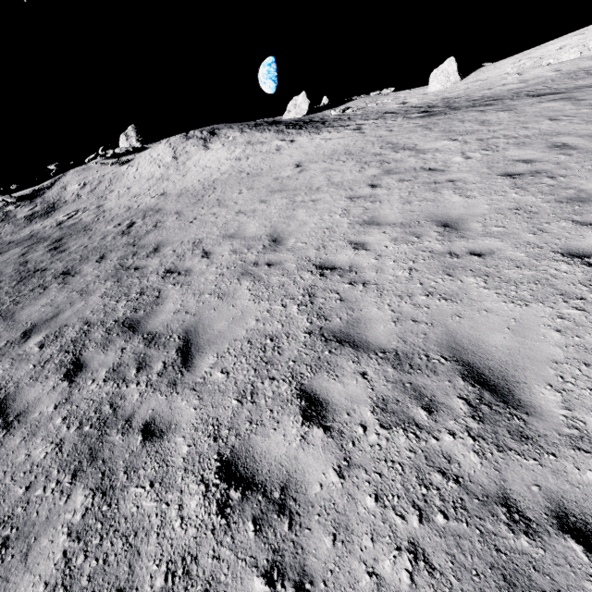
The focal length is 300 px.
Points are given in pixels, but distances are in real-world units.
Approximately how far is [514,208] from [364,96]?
38.5 meters

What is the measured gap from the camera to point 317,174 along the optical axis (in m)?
12.7

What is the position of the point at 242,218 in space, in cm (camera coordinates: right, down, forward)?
(-182, -264, 1010)

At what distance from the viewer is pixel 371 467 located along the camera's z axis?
109 inches

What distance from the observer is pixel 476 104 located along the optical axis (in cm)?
1697

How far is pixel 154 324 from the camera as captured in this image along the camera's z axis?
5.66 m

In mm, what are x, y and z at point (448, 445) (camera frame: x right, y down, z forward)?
(1445, 1418, 2811)

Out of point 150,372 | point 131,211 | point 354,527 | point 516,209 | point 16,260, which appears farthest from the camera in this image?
point 131,211

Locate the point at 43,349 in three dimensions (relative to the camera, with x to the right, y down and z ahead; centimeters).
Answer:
(-477, 101, 560)

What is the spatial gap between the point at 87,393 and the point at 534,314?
6.36 metres

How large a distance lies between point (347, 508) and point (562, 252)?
16.9 ft

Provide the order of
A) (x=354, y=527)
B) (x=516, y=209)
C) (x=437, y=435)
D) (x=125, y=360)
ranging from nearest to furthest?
(x=354, y=527)
(x=437, y=435)
(x=125, y=360)
(x=516, y=209)

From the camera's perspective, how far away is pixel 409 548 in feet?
7.39

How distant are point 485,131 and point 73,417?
49.6ft

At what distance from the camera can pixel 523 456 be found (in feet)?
8.57

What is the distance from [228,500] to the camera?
2.79 meters

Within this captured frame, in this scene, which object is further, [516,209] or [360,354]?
[516,209]

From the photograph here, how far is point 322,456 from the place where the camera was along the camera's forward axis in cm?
296

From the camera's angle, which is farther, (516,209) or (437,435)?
(516,209)

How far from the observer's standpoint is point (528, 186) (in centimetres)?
695

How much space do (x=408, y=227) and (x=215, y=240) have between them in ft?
17.8

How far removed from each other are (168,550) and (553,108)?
17426mm

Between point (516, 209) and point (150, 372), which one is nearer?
point (150, 372)
